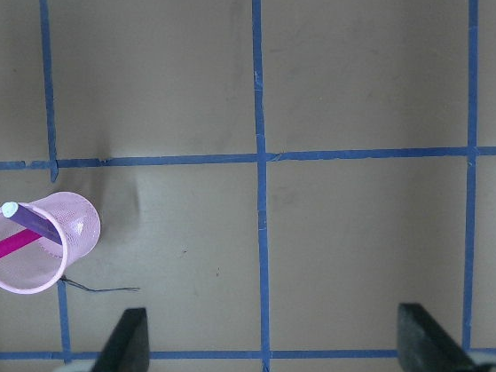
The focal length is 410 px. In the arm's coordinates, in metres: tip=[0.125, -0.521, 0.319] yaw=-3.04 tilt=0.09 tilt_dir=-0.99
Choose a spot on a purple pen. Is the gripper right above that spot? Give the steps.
Purple pen: at (18, 213)
Where the gripper would land: (263, 208)
Error right in the image ≈ -0.228 m
Error up in the image ≈ 0.013 m
Image right, in the arm's axes = (cos(yaw), sin(yaw)) = (cos(-3.04), sin(-3.04)) = (-0.995, -0.101)
Image up, in the arm's axes = (-sin(yaw), cos(yaw)) = (0.101, -0.995)
Move = error right · image right + error up · image up = -0.228 · (-0.995, -0.101) + 0.013 · (0.101, -0.995) = (0.228, 0.010) m
New position = tip + move = (0.125, -0.521) + (0.228, 0.010) = (0.353, -0.511) m
Distance to move = √(0.228² + 0.010²) = 0.228 m
Lined up (within 0.02 m)? 0.228 ≥ 0.02, so no
